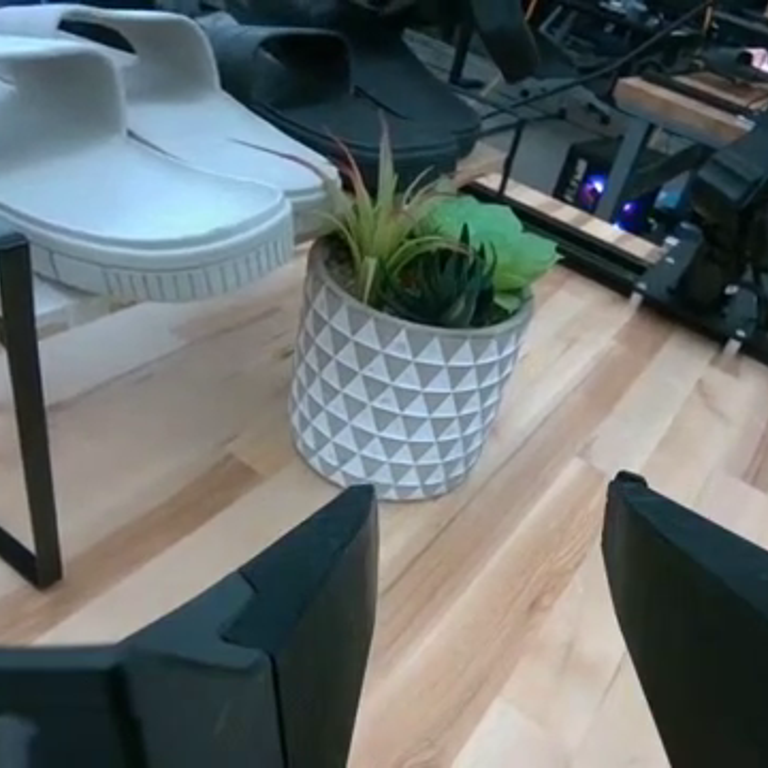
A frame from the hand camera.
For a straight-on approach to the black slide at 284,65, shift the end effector 96mm to the left and 99mm up.
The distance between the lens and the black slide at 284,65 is 423mm.
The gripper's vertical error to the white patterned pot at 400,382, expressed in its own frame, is 66mm down.
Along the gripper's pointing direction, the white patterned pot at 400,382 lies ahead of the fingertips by 251mm.
